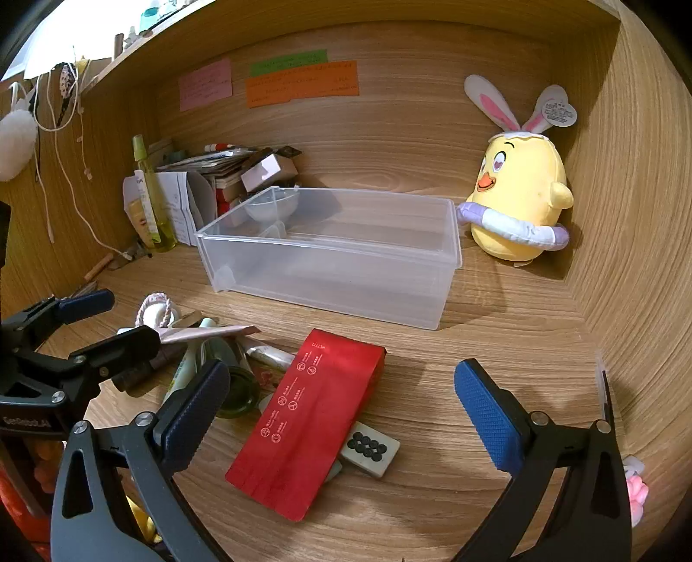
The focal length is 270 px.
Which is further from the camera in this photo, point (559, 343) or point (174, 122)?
point (174, 122)

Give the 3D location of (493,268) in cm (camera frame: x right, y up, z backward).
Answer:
(19.8, 2.4, -30.7)

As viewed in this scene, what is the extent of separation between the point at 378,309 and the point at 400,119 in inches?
12.33

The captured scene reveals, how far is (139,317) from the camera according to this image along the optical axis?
0.216m

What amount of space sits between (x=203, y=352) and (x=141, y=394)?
92 mm

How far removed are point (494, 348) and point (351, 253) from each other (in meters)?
0.152

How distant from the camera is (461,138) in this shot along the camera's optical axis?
1.126 feet

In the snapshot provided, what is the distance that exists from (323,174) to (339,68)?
19.4 centimetres

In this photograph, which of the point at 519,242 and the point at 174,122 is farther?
the point at 174,122

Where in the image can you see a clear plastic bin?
(329,259)

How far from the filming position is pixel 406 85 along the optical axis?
31.8cm

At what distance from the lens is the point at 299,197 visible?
0.363 m

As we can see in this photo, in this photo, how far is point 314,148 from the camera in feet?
1.373

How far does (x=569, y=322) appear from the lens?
216 millimetres

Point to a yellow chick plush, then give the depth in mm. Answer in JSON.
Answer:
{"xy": [519, 194], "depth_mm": 239}

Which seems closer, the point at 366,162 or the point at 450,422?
the point at 450,422

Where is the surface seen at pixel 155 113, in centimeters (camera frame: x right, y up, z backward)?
(-43.2, 40.6, -40.9)

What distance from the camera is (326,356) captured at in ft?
0.573

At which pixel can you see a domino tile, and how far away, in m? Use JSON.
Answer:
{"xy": [368, 448], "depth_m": 0.135}

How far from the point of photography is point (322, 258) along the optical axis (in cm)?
21.8

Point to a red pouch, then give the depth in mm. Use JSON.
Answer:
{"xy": [312, 419], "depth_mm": 145}
